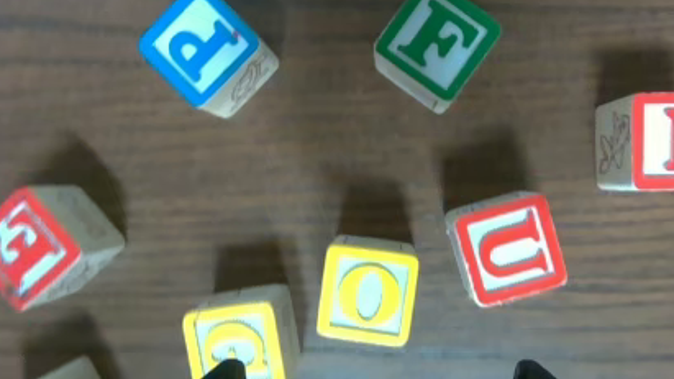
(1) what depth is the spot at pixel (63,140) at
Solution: It's about 0.209 metres away.
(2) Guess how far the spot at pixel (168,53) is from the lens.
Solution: Close to 0.173 metres.
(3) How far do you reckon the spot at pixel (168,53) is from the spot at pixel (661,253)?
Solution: ~0.186 metres
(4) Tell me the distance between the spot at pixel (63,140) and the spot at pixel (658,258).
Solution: Somewhere around 0.227 metres.
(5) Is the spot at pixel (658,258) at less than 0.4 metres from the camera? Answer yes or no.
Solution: Yes.
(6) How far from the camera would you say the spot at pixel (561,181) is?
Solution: Its depth is about 0.191 metres.
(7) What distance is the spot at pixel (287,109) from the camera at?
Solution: Depth: 0.200 metres.
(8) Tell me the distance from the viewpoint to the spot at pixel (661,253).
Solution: The camera is 0.187 metres from the spot at pixel (661,253).
